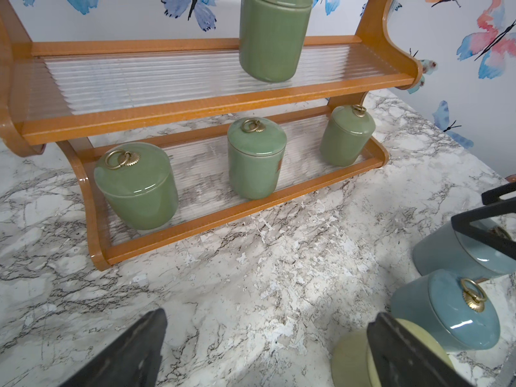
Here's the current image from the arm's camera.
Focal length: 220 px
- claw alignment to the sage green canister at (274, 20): 0.9 centimeters right, 13.7 centimeters up
